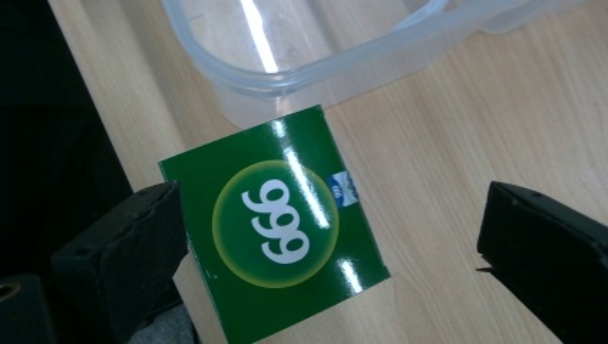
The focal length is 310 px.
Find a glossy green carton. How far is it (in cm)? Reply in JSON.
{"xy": [284, 248], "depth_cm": 13.3}
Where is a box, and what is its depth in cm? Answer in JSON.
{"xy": [290, 55], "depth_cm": 23.0}
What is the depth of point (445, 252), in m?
0.231
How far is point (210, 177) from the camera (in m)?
0.132
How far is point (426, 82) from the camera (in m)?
0.241
